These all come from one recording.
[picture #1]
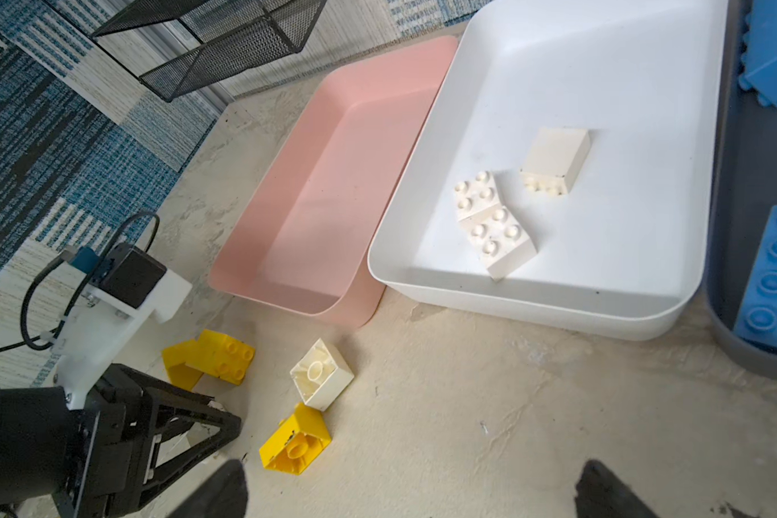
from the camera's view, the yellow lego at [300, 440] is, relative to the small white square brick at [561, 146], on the left.
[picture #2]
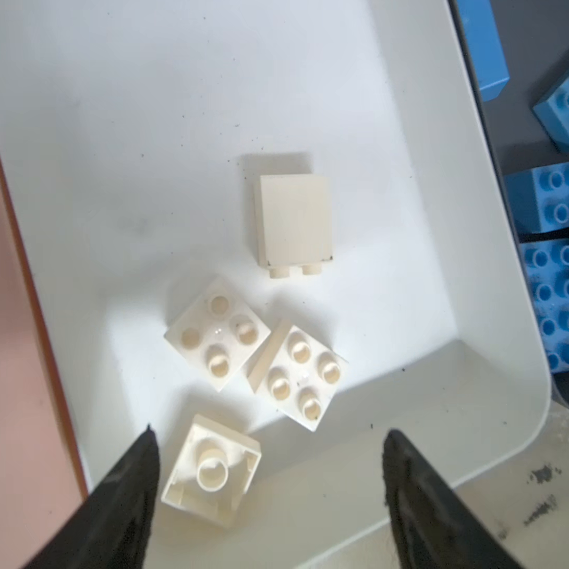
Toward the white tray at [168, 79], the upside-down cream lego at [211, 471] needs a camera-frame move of 22 mm to the left, 166 mm up and 12 mm forward.
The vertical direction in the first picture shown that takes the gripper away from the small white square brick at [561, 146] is down.
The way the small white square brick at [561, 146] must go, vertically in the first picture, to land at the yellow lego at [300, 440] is down.
